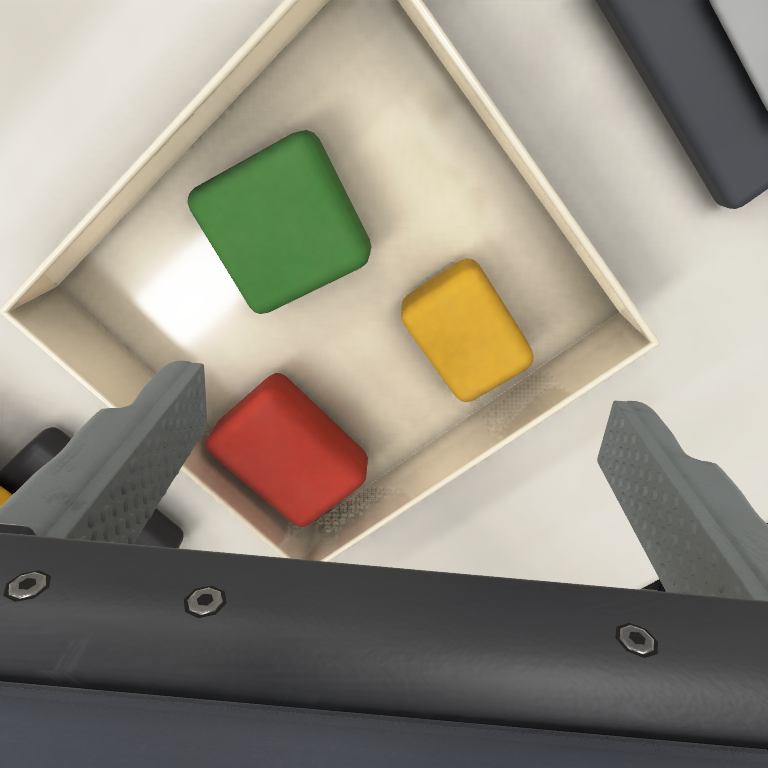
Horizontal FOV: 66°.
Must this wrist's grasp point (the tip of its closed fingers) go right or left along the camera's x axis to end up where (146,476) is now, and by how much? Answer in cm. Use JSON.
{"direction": "left", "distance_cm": 5.6}

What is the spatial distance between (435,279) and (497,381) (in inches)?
2.58

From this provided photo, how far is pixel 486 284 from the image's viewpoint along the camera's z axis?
303 mm

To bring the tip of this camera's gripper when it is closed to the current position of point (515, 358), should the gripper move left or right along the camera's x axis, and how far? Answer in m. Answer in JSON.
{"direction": "right", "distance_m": 0.065}

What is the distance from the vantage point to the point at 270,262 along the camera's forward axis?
29.8 cm

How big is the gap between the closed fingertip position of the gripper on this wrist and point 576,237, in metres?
0.16

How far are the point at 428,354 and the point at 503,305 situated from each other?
4.8cm

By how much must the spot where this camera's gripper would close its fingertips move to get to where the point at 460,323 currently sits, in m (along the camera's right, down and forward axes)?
(0.034, -0.040, 0.145)

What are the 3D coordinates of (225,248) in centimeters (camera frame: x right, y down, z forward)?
(-8.0, -6.8, 29.6)

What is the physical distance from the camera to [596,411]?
372 mm

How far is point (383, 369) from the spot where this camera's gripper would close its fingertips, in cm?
19.6

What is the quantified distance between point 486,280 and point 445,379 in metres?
0.06

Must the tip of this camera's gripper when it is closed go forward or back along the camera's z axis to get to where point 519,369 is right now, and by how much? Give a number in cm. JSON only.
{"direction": "forward", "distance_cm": 15.6}

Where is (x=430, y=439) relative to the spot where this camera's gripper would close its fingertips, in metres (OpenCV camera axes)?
(0.024, 0.028, 0.216)

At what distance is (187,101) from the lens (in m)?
0.30

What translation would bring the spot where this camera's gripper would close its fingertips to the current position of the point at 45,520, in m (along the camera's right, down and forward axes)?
(-0.062, 0.014, -0.067)

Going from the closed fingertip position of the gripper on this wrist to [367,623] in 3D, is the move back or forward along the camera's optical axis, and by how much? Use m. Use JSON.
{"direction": "back", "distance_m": 0.096}

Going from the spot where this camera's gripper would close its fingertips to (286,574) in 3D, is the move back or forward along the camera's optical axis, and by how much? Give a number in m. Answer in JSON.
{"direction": "back", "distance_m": 0.090}

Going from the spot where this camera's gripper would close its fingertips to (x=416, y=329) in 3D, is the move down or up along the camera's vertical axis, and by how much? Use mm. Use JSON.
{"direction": "up", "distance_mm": 37}

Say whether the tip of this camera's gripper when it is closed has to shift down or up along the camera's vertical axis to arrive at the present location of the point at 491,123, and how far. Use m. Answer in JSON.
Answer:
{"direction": "up", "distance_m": 0.128}
